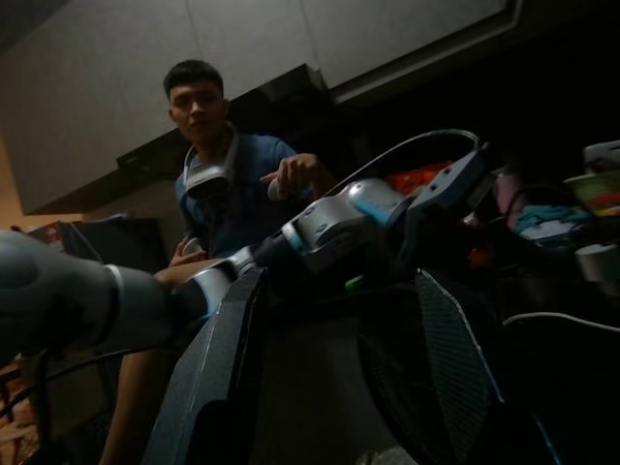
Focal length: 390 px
Locate a person with one point.
[233, 194]
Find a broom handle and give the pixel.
There isn't a broom handle in this view.
